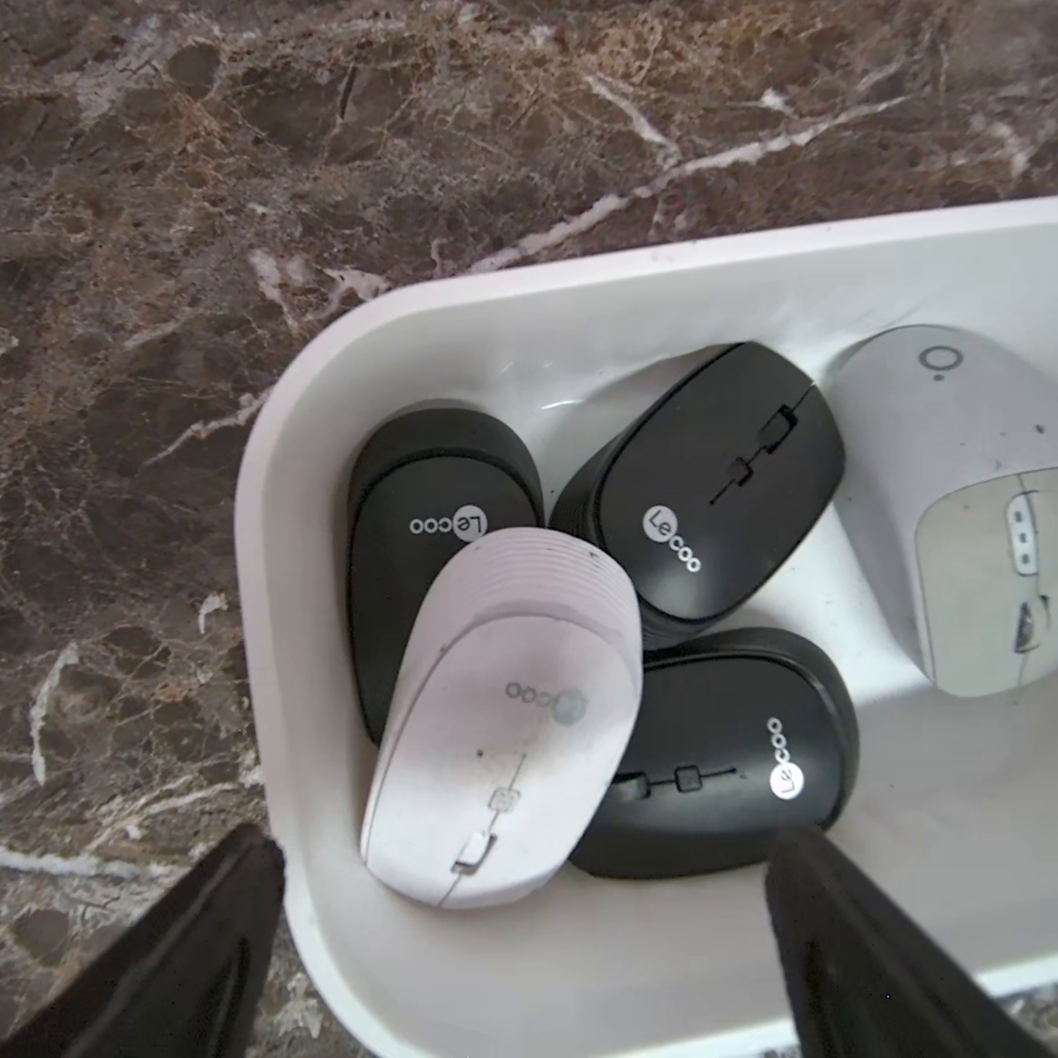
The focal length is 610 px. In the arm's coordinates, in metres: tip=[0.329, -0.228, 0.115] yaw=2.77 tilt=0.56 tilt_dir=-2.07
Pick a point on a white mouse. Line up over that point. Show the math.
White mouse: at (517, 691)
Going straight down, the gripper lands at: (510, 764)
Gap right in the picture ~ 0.001 m
Gap up in the picture ~ 0.016 m
Picture right, in the arm's axes = (cos(yaw), sin(yaw)) = (cos(2.77), sin(2.77)) = (-0.932, 0.363)
Picture up, in the arm's axes = (-sin(yaw), cos(yaw)) = (-0.363, -0.932)
Move = gap right * picture right + gap up * picture up = 0.001 * (-0.932, 0.363) + 0.016 * (-0.363, -0.932) = (-0.007, -0.015) m
Goal = tip + move = (0.329, -0.228) + (-0.007, -0.015) = (0.322, -0.243) m
Distance to move = sqrt((-0.007)**2 + (-0.015)**2) = 0.017 m
Lined up already (within 0.02 m)? 0.017 < 0.02, so yes
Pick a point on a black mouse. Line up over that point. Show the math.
Black mouse: at (699, 498)
Going straight down, the gripper lands at: (510, 764)
Gap right in the picture ~ 0.053 m
Gap up in the picture ~ 0.059 m
Picture right, in the arm's axes = (cos(yaw), sin(yaw)) = (cos(2.77), sin(2.77)) = (-0.932, 0.363)
Picture up, in the arm's axes = (-sin(yaw), cos(yaw)) = (-0.363, -0.932)
Move = gap right * picture right + gap up * picture up = 0.053 * (-0.932, 0.363) + 0.059 * (-0.363, -0.932) = (-0.071, -0.036) m
Goal = tip + move = (0.329, -0.228) + (-0.071, -0.036) = (0.258, -0.264) m
Distance to move = sqrt((-0.071)**2 + (-0.036)**2) = 0.080 m
Lined up already (within 0.02 m)? 0.080 >= 0.02, so no
